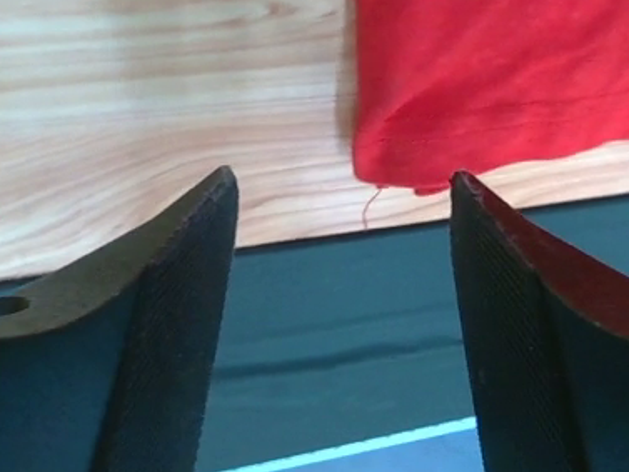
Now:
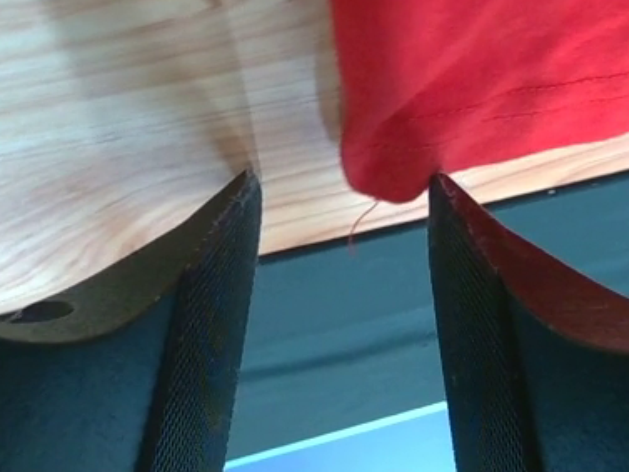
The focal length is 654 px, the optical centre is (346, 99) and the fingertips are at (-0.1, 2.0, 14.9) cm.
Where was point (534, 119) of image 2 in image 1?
[500, 133]
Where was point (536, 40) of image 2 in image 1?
[501, 67]
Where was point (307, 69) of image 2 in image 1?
[331, 73]
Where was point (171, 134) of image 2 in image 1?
[219, 115]
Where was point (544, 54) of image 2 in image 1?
[507, 79]
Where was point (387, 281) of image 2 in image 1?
[370, 284]
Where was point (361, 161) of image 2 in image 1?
[369, 153]
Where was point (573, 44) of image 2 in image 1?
[528, 73]
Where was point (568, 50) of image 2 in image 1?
[524, 78]
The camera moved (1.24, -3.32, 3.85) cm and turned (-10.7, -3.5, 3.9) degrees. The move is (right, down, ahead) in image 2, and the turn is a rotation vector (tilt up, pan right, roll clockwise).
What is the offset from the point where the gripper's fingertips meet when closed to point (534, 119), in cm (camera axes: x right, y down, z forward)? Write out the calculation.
In image 1: (500, 133)
Lens distortion: small
Without the rotation = (500, 133) rotated by (10.7, 3.5, -3.9) degrees = (542, -2)
Parallax in y = -2 - 119 = -121 px
Pixels from centre = -2 - 99 = -101 px
Depth = (focal length * move down - pixels from centre * move ahead) / parallax = (654 * (-3.32) - (-101) * 3.85) / (-121) = (-2171.28 - (-388.85)) / (-121) = -1782.43 / (-121) = 14.7 cm
Right of the camera = (x - centre x) * depth / focal length = (534 - 346) * 14.7 / 654 = 4.2 cm
Down from the camera = (y - centre y) * depth / focal length = (119 - 99) * 14.7 / 654 = 0.4 cm
Offset = (right, down, depth) - fingertips = (4.2, 0.4, 14.7) - (-0.1, 2.0, 14.9) = (4.3, -1.6, -0.2) cm
If I closed now, would that point be between the fingertips? maybe
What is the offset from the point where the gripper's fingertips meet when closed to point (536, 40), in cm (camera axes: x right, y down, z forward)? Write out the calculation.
In image 1: (501, 67)
Lens distortion: small
Without the rotation = (501, 67) rotated by (10.7, 3.5, -3.9) degrees = (542, -72)
Parallax in y = -72 - 40 = -112 px
Pixels from centre = -72 - 99 = -171 px
Depth = (focal length * move down - pixels from centre * move ahead) / parallax = (654 * (-3.32) - (-171) * 3.85) / (-112) = (-2171.28 - (-658.35)) / (-112) = -1512.93 / (-112) = 13.5 cm
Right of the camera = (x - centre x) * depth / focal length = (536 - 346) * 13.5 / 654 = 3.9 cm
Down from the camera = (y - centre y) * depth / focal length = (40 - 99) * 13.5 / 654 = -1.2 cm
Offset = (right, down, depth) - fingertips = (3.9, -1.2, 13.5) - (-0.1, 2.0, 14.9) = (4.0, -3.2, -1.4) cm
If I closed now, would that point be between the fingertips? no
